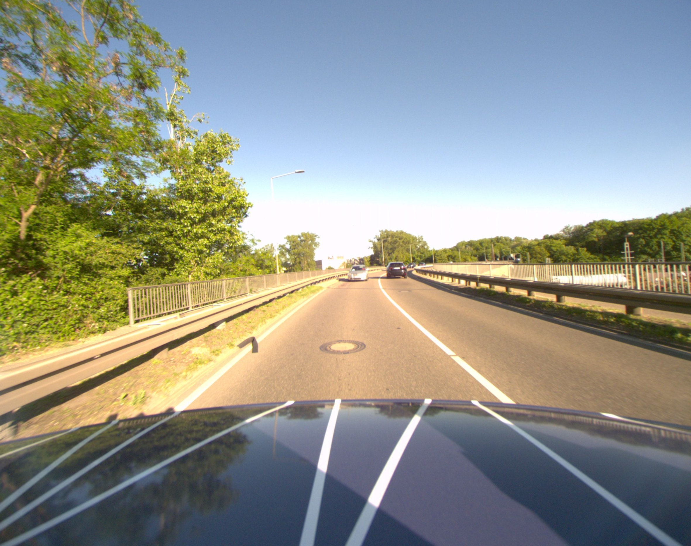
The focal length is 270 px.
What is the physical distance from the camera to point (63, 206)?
23.7 feet

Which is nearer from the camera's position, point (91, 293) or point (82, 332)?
point (82, 332)

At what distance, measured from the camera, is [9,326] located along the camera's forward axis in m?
5.42

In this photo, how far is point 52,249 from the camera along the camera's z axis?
6.29 meters

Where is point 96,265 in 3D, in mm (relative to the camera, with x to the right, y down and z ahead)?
(-6147, -172, 6400)

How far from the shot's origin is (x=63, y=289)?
263 inches

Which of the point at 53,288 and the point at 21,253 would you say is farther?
the point at 53,288

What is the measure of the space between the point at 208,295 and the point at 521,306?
11278mm

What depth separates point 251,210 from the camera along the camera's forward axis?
1190 centimetres

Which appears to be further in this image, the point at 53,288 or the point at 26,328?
the point at 53,288

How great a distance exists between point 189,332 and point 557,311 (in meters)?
8.87

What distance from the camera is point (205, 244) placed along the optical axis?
34.5 ft

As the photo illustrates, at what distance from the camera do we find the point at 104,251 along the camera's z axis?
295 inches

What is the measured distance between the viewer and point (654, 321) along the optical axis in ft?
19.4

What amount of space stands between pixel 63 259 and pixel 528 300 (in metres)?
13.2

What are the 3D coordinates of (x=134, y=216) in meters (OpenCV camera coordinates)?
(-12.25, -3.26, 15.03)

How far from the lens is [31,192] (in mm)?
6309

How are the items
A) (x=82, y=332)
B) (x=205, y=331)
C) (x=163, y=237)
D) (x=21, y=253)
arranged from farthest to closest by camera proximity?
(x=163, y=237) > (x=82, y=332) > (x=21, y=253) > (x=205, y=331)

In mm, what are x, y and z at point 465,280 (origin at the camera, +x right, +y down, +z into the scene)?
(6279, 383, 14178)

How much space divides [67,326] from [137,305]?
2442 millimetres

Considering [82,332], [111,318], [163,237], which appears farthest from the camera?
[163,237]

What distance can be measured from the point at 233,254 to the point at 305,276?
288 inches

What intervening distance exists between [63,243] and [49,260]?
518 mm
